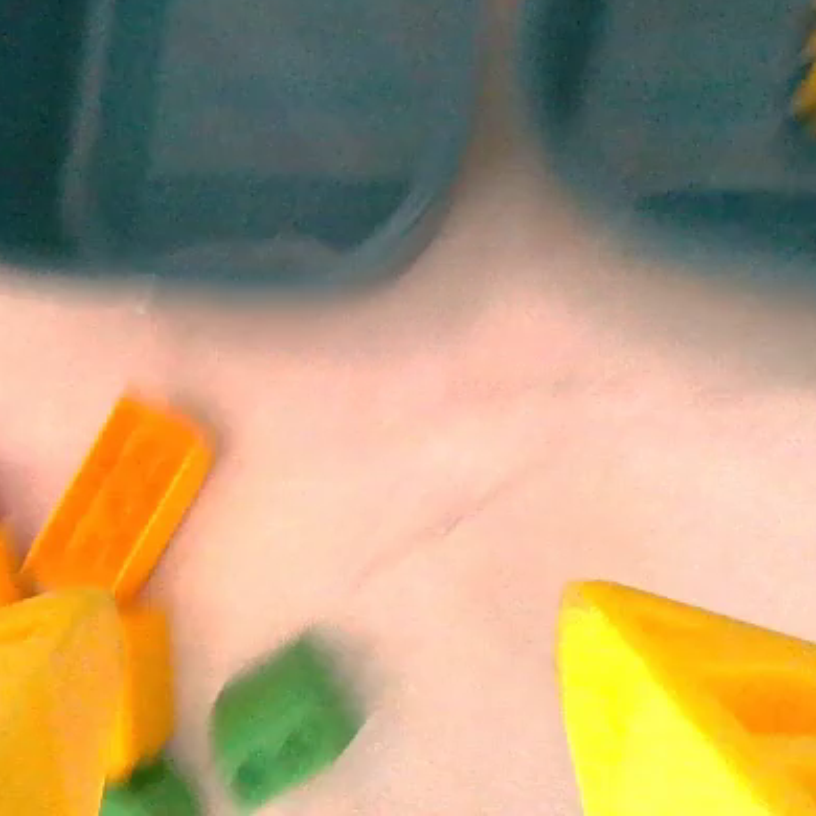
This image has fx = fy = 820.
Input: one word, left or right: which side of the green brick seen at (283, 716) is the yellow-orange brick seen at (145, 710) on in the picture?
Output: Left
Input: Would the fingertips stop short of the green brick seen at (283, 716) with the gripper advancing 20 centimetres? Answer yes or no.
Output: No
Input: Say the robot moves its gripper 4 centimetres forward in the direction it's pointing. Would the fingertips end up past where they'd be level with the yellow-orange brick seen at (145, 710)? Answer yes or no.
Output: No
